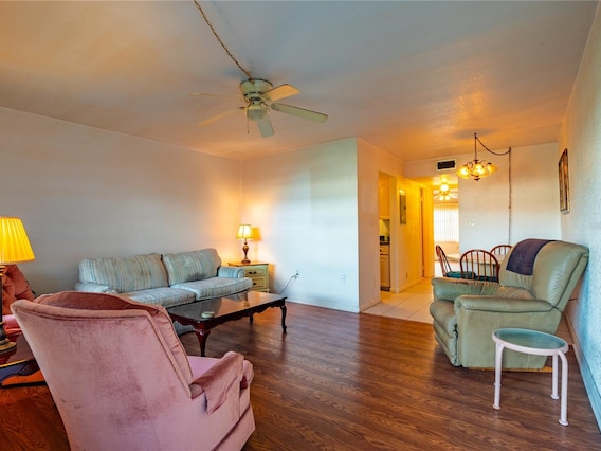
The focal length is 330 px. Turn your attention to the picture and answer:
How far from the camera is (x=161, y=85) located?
9.26 ft

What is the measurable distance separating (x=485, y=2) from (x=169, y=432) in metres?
2.69

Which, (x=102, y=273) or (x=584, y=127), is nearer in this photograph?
(x=584, y=127)

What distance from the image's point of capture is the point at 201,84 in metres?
2.82

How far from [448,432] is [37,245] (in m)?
4.11

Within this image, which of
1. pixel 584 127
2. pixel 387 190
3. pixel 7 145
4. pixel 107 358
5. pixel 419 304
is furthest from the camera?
pixel 387 190

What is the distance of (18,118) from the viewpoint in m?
3.36

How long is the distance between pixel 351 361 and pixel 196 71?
279cm

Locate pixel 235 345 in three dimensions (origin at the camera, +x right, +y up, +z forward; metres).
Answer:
(-0.67, -1.23, 3.38)

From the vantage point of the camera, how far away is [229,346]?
132 inches

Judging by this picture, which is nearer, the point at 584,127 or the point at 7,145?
the point at 584,127

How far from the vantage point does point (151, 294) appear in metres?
3.57

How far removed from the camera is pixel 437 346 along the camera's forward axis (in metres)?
3.37

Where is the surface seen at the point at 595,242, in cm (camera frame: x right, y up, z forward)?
(200, -12, 234)

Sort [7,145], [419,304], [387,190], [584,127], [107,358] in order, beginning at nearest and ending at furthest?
[107,358] → [584,127] → [7,145] → [419,304] → [387,190]

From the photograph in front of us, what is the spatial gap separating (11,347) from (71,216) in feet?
7.86

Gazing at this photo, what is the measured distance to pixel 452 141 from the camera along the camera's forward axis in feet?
16.0

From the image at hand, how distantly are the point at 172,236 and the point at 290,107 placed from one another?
3066 mm

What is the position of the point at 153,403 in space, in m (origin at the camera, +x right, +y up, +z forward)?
(-0.58, -0.71, 1.30)

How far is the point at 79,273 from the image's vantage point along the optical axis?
11.9ft

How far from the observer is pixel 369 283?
5.05 m

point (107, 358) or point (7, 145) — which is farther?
point (7, 145)

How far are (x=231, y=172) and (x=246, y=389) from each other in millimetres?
4560
